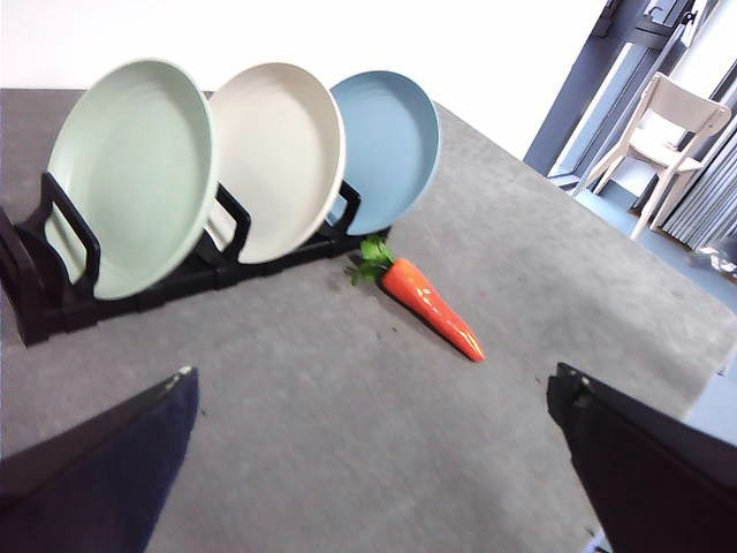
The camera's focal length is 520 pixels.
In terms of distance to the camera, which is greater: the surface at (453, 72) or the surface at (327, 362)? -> the surface at (453, 72)
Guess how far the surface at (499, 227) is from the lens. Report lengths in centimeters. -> 81.4 centimetres
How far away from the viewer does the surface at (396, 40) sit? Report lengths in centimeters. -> 101.9 centimetres
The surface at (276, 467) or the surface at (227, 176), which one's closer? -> the surface at (276, 467)
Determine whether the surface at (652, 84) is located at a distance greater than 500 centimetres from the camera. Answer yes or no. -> no
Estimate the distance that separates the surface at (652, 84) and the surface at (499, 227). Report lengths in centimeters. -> 214.0 centimetres
